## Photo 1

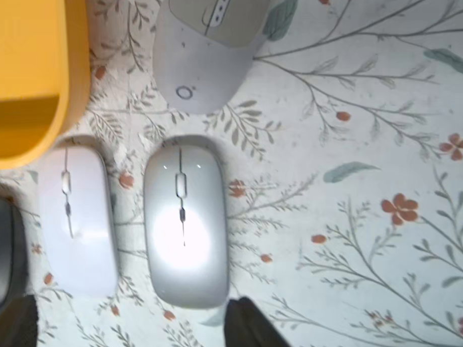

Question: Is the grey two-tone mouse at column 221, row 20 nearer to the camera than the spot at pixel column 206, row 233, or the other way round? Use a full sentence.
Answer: Of the spot at pixel column 206, row 233 and the grey two-tone mouse at column 221, row 20, the shallower in depth is the grey two-tone mouse at column 221, row 20.

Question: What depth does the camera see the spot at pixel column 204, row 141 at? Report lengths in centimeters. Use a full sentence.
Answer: In camera coordinates, the spot at pixel column 204, row 141 has a depth of 25.5 centimetres.

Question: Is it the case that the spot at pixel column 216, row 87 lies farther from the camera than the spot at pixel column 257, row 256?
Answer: no

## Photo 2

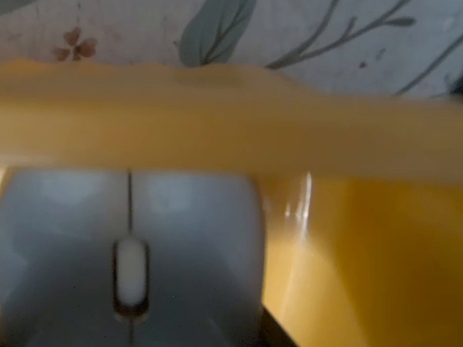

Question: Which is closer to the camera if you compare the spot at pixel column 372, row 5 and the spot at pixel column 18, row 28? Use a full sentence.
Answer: Comparing the spot at pixel column 372, row 5 with the spot at pixel column 18, row 28, the nearer to the camera is the spot at pixel column 18, row 28.

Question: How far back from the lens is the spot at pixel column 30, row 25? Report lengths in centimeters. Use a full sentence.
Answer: The range from the camera to the spot at pixel column 30, row 25 is 7.7 centimetres.

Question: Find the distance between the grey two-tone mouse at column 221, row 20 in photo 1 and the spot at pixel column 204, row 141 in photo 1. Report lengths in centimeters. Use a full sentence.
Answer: The Euclidean distance from the grey two-tone mouse at column 221, row 20 in photo 1 to the spot at pixel column 204, row 141 in photo 1 measures 8.5 centimetres.

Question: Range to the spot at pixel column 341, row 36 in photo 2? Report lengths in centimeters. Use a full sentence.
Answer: The camera sees the spot at pixel column 341, row 36 in photo 2 at a depth of 10.0 centimetres.

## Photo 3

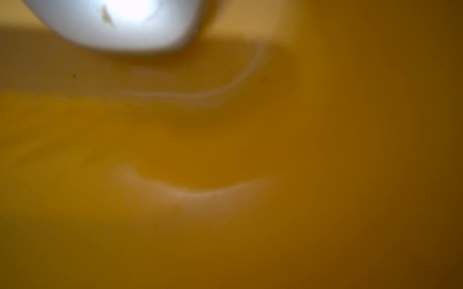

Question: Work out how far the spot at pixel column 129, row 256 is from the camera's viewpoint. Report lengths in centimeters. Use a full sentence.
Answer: From the viewpoint of this photo, the spot at pixel column 129, row 256 is 4.4 centimetres away.

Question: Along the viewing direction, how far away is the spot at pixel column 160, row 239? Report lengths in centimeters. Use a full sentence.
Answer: From where the picture was taken, the spot at pixel column 160, row 239 is about 3.6 centimetres away.

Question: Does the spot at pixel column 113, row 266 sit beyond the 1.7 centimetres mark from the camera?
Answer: yes

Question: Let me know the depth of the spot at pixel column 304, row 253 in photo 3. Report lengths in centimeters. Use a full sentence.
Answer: The camera's distance to the spot at pixel column 304, row 253 in photo 3 comes out to 3.6 centimetres.

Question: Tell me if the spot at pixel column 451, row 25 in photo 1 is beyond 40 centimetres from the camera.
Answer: no

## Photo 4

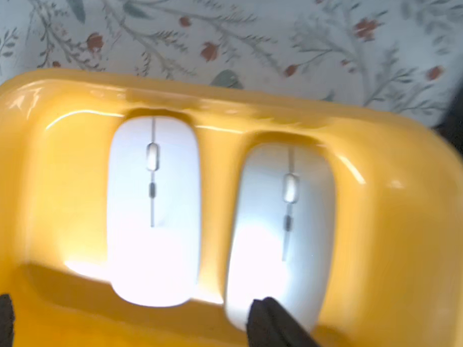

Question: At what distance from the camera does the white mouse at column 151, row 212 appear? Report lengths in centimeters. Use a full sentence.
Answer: The distance from the camera to the white mouse at column 151, row 212 is 20.0 centimetres.

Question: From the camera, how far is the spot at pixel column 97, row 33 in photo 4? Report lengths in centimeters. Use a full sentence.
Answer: From the lens, the spot at pixel column 97, row 33 in photo 4 is about 20.5 centimetres away.

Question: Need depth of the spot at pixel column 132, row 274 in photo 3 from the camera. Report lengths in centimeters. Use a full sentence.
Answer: From the look of it, the spot at pixel column 132, row 274 in photo 3 is 4.1 centimetres from the camera.

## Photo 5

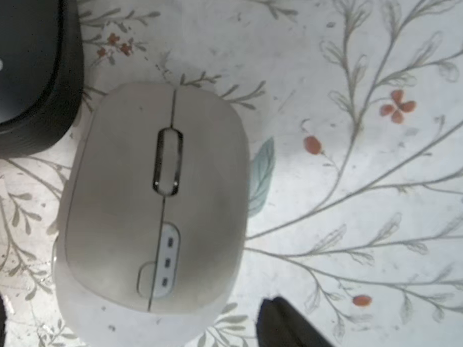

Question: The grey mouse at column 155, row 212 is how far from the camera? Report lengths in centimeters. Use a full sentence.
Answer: In this image, the depth of the grey mouse at column 155, row 212 is roughly 10.7 centimetres.

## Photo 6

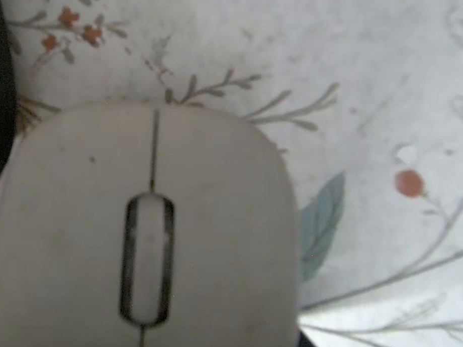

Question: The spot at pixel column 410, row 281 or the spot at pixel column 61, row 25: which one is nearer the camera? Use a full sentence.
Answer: Between the spot at pixel column 410, row 281 and the spot at pixel column 61, row 25, the one that comes first in depth is the spot at pixel column 61, row 25.

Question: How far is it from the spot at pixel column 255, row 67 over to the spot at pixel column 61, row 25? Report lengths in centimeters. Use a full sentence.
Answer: The direct distance between the spot at pixel column 255, row 67 and the spot at pixel column 61, row 25 works out to 4.3 centimetres.

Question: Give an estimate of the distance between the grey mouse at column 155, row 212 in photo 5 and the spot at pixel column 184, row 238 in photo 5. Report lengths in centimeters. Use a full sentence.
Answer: The distance separating the grey mouse at column 155, row 212 in photo 5 and the spot at pixel column 184, row 238 in photo 5 is roughly 1.2 centimetres.

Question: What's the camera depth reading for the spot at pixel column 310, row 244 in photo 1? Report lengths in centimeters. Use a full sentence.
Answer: The image puts the spot at pixel column 310, row 244 in photo 1 at a depth of 27.0 centimetres.

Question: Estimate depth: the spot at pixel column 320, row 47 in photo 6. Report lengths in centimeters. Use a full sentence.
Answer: The estimated depth of the spot at pixel column 320, row 47 in photo 6 from the camera is 7.7 centimetres.

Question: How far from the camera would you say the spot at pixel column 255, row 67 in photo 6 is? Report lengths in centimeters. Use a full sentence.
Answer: From where the picture was taken, the spot at pixel column 255, row 67 in photo 6 is about 7.6 centimetres away.

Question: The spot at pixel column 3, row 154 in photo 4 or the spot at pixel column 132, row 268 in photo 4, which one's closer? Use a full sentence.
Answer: Weighing the spot at pixel column 132, row 268 in photo 4 against the spot at pixel column 3, row 154 in photo 4 for camera distance, the nearer is the spot at pixel column 3, row 154 in photo 4.

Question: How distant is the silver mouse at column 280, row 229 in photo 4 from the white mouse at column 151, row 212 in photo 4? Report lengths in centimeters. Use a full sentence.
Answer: The white mouse at column 151, row 212 in photo 4 and the silver mouse at column 280, row 229 in photo 4 sit about 7.4 centimetres from each other.

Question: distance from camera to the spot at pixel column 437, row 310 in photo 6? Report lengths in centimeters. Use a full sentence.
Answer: The depth of the spot at pixel column 437, row 310 in photo 6 is 12.1 centimetres.

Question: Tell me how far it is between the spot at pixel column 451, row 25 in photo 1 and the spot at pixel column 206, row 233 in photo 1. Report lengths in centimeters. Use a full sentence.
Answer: Taking depth into account, the spot at pixel column 451, row 25 in photo 1 and the spot at pixel column 206, row 233 in photo 1 are 19.3 centimetres apart.

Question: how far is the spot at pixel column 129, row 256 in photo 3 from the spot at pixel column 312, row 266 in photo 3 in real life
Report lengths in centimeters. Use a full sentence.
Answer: The Euclidean distance from the spot at pixel column 312, row 266 in photo 3 to the spot at pixel column 129, row 256 in photo 3 measures 4.5 centimetres.

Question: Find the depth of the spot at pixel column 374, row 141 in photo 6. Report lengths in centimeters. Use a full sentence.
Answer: The z-distance from the camera to the spot at pixel column 374, row 141 in photo 6 is 9.1 centimetres.

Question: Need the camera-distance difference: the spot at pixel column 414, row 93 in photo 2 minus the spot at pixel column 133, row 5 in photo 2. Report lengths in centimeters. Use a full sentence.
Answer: The spot at pixel column 414, row 93 in photo 2 is more remote from the camera than the spot at pixel column 133, row 5 in photo 2 by 3.1 centimetres.

